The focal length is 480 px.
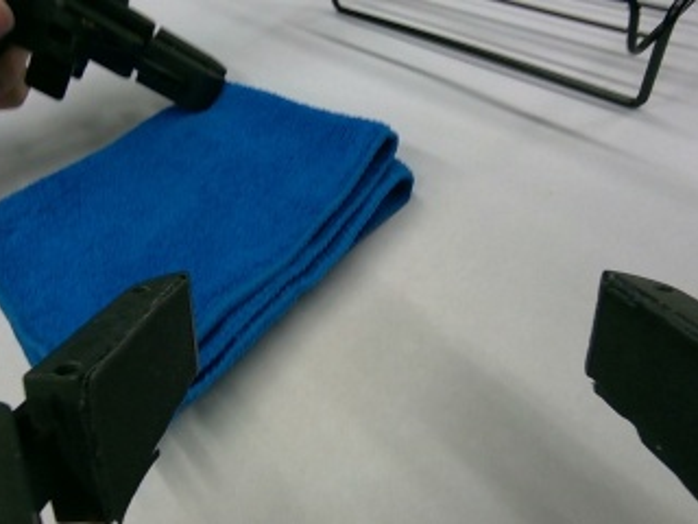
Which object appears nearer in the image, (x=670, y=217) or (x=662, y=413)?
(x=662, y=413)

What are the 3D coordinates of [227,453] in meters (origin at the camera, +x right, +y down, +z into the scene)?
(-0.038, 0.061, 0.150)

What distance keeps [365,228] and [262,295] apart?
0.050 metres

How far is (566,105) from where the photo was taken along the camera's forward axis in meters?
0.210

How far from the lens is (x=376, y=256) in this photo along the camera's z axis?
0.184 meters

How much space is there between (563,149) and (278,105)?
130 millimetres

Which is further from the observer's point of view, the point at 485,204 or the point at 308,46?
the point at 308,46

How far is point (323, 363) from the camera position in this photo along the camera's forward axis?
161 millimetres

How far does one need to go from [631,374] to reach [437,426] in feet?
0.227

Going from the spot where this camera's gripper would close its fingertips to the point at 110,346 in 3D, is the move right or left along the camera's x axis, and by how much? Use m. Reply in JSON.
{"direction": "left", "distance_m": 0.042}

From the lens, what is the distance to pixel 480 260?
17.2cm

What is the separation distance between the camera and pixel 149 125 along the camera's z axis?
0.824 feet

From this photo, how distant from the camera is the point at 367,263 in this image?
183 mm

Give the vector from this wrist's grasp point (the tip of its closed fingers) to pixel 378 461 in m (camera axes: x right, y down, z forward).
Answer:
(0.000, 0.052, 0.027)

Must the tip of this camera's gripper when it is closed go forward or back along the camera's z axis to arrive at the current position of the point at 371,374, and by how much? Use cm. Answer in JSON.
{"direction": "forward", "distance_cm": 4.3}

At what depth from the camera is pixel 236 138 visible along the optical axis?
8.92 inches

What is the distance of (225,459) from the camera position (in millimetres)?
149

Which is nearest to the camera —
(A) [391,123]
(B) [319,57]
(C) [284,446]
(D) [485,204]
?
(C) [284,446]

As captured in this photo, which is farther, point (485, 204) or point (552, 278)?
point (485, 204)

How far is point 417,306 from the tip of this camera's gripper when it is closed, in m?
0.057

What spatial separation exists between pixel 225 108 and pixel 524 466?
8.17 inches

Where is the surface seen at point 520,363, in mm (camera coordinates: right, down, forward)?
(53, 32, 147)

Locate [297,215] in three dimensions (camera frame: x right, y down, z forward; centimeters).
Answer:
(-2.0, -1.8, 18.5)

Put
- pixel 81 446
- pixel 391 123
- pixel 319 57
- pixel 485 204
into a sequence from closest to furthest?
pixel 81 446
pixel 485 204
pixel 391 123
pixel 319 57

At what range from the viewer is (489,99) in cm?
22.4

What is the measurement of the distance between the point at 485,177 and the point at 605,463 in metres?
0.113

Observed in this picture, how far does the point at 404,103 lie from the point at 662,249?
0.435ft
